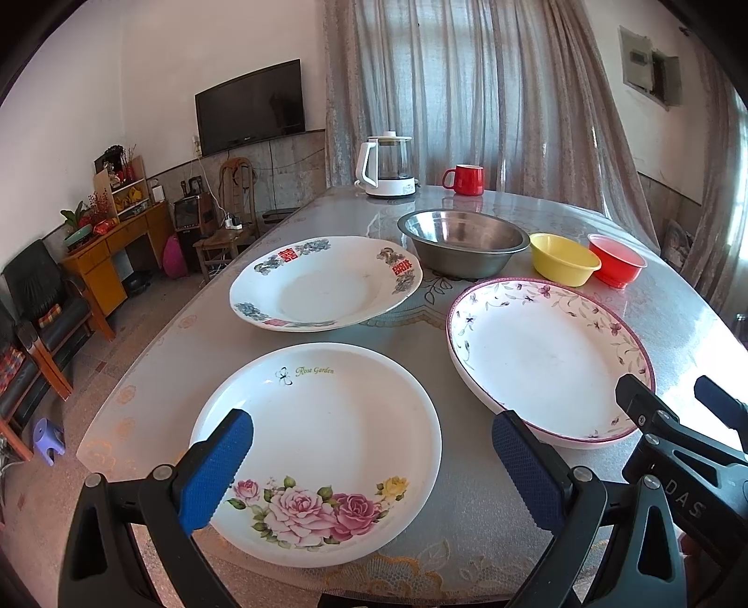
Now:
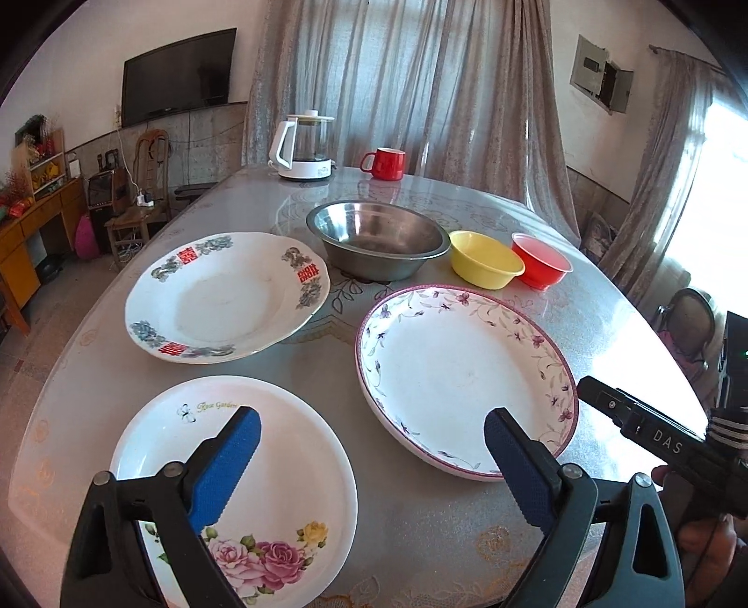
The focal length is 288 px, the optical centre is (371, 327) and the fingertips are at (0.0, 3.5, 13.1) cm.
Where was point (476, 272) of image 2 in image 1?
[555, 269]
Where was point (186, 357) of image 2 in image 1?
[289, 327]
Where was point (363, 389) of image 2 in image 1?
[455, 361]
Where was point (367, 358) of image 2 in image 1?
[457, 337]
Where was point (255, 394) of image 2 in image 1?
[354, 360]
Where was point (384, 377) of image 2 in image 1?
[473, 354]
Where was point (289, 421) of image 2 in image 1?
[384, 383]
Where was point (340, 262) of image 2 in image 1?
[431, 262]
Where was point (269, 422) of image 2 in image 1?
[363, 384]
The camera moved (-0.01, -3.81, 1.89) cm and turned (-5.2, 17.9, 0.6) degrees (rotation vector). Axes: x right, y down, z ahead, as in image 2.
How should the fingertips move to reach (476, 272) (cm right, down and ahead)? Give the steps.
In image 1: (555, 269)
Lens distortion: too large to triangulate
Estimated depth ≈ 33.8 cm
Right of the camera ≈ 13.0 cm
Down from the camera ≈ -6.8 cm
Offset = (right, down, depth) - fingertips = (13.0, -6.8, 33.8) - (0.0, 3.5, 13.1) = (13.0, -10.3, 20.7) cm
Between the fingers? no
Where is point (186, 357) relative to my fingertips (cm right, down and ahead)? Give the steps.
In image 1: (289, 327)
Lens distortion: too large to triangulate
Estimated depth ≈ 16.7 cm
Right of the camera ≈ -12.7 cm
Down from the camera ≈ 2.1 cm
Offset = (right, down, depth) - fingertips = (-12.7, 2.1, 16.7) - (0.0, 3.5, 13.1) = (-12.7, -1.4, 3.6) cm
Between the fingers? no
